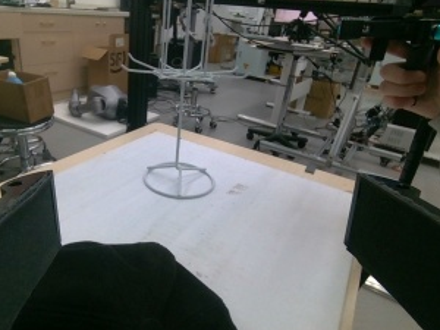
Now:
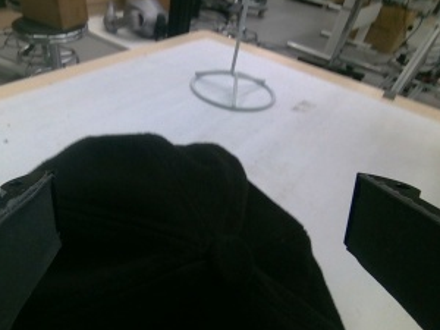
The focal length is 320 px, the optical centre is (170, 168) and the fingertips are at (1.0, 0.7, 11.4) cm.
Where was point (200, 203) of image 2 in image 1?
[132, 299]
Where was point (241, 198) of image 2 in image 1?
[164, 288]
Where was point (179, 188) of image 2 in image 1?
[118, 290]
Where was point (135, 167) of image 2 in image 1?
[89, 277]
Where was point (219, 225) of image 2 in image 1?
[144, 314]
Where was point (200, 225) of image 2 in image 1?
[131, 316]
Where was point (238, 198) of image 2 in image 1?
[162, 288]
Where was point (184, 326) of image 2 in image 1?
out of view
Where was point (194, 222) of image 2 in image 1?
[127, 314]
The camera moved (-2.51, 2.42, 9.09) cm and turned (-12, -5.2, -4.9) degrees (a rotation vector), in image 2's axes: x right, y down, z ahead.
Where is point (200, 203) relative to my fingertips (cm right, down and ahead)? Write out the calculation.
Same point in image 1: (132, 299)
Lens distortion: small
With the camera's turn undone = (132, 299) rotated by (12, 5.2, 4.9) degrees = (155, 223)
Parallax in x = 155 - 200 = -45 px
Pixels from centre = 155 - 170 = -15 px
Depth = (focal length × move right - pixels from centre × move ahead) / parallax = (320 × (-2.51) - (-15) × 9.09) / (-45) = (-803.2 - (-136.35)) / (-45) = -666.85 / (-45) = 14.8 cm
Right of the camera = (x - centre x) × depth / focal length = (200 - 170) × 14.8 / 320 = 1.4 cm
Down from the camera = (y - centre y) × depth / focal length = (203 - 168) × 14.8 / 320 = 1.6 cm
From the fingertips = (right, down, depth) - fingertips = (1.4, 1.6, 14.8) - (1.0, 0.7, 11.4) = (0.4, 0.9, 3.4) cm
Between the fingers? no
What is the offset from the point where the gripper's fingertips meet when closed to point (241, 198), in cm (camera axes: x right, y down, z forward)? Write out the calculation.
Same point in image 1: (164, 288)
Lens distortion: small
With the camera's turn undone = (164, 288) rotated by (12, 5.2, 4.9) degrees = (186, 217)
Parallax in x = 186 - 241 = -55 px
Pixels from centre = 186 - 170 = 16 px
Depth = (focal length × move right - pixels from centre × move ahead) / parallax = (320 × (-2.51) - 16 × 9.09) / (-55) = (-803.2 - 145.44) / (-55) = -948.64 / (-55) = 17.2 cm
Right of the camera = (x - centre x) × depth / focal length = (241 - 170) × 17.2 / 320 = 3.8 cm
Down from the camera = (y - centre y) × depth / focal length = (198 - 168) × 17.2 / 320 = 1.6 cm
From the fingertips = (right, down, depth) - fingertips = (3.8, 1.6, 17.2) - (1.0, 0.7, 11.4) = (2.8, 0.9, 5.8) cm
Between the fingers? no
